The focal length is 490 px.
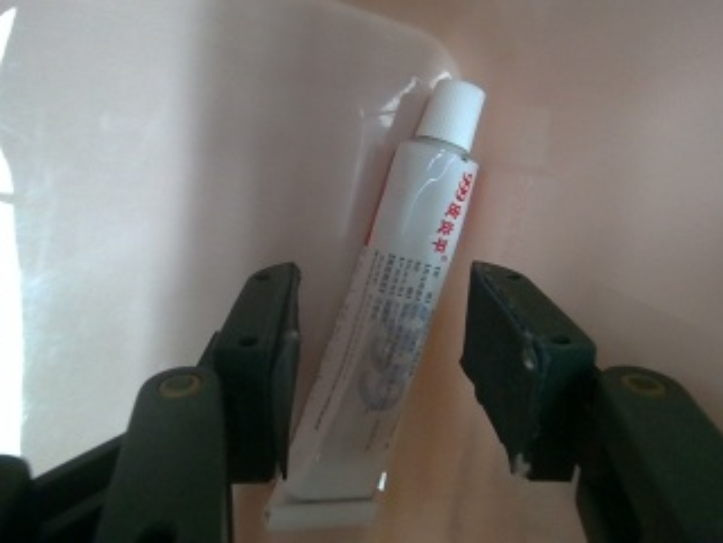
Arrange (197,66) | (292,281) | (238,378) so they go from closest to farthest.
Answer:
(238,378), (292,281), (197,66)

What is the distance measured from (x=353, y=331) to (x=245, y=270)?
0.111ft

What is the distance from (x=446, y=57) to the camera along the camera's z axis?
0.138 metres

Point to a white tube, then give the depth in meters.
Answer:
[398,295], 0.131 meters

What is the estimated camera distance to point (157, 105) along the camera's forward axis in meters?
0.117

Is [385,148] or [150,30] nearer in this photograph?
[150,30]

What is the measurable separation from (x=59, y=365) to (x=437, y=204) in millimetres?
104

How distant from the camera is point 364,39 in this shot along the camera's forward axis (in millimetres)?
133

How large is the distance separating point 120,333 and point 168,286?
0.055 feet

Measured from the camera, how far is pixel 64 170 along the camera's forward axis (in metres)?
0.112

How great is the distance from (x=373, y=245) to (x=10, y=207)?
0.088 meters

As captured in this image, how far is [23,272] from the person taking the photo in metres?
0.112

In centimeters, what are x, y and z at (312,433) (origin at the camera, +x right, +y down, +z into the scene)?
(-1.4, 4.6, 13.9)

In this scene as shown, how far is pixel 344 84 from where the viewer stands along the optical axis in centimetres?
13.3

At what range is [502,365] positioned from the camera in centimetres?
8.5

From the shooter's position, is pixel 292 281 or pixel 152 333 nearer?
pixel 292 281

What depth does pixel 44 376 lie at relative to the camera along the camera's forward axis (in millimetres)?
117

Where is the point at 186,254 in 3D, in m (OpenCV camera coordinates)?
(-0.046, -0.004, 0.125)
